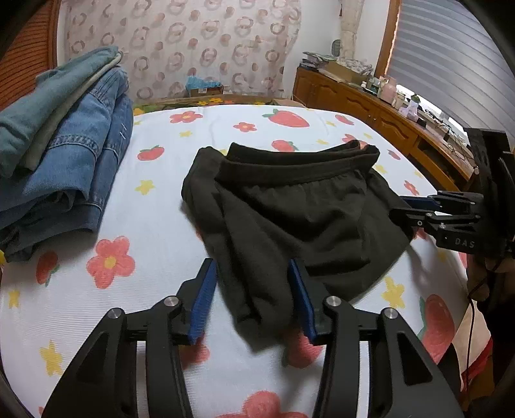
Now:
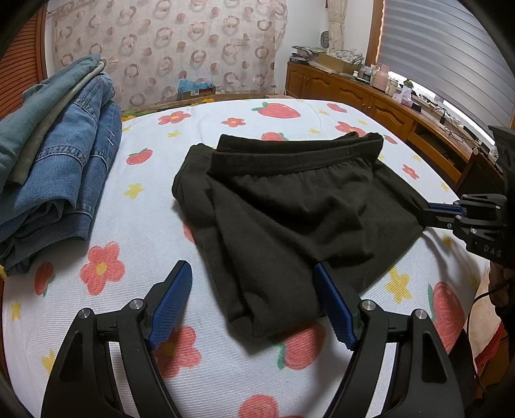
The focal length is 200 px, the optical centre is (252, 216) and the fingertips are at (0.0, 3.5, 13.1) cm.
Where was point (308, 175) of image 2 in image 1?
[312, 186]
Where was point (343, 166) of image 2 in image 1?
[344, 178]
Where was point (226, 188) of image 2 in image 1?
[236, 196]
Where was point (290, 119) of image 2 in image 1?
[299, 128]
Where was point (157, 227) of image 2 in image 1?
[168, 226]
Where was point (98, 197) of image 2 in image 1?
[108, 190]
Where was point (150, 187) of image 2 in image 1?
[161, 185]
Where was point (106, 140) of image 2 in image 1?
[119, 133]
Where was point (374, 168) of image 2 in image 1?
[367, 179]
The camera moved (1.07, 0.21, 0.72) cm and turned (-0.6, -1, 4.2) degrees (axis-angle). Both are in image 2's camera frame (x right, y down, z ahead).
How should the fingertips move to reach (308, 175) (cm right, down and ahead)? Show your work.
Same point in image 1: (312, 186)
Lens distortion: small
Corrected for the turn = (312, 186) rotated by (0.6, 1, -4.2) degrees = (313, 179)
Disparity in x = 313 - 308 = 5 px, too small to triangulate
Depth ≈ 13.6 cm
Right of the camera ≈ 4.0 cm
Down from the camera ≈ -3.0 cm
From the fingertips = (right, down, depth) - fingertips = (4.0, -3.0, 13.6) - (0.0, 3.5, 13.1) = (4.0, -6.5, 0.5) cm
If I closed now, would that point be between the fingertips? no
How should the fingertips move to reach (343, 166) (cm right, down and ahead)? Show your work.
Same point in image 1: (344, 178)
Lens distortion: too large to triangulate
Depth ≈ 14.5 cm
Right of the camera ≈ 7.4 cm
Down from the camera ≈ -4.1 cm
From the fingertips = (right, down, depth) - fingertips = (7.4, -4.1, 14.5) - (0.0, 3.5, 13.1) = (7.4, -7.6, 1.4) cm
If I closed now, would that point be between the fingertips? no
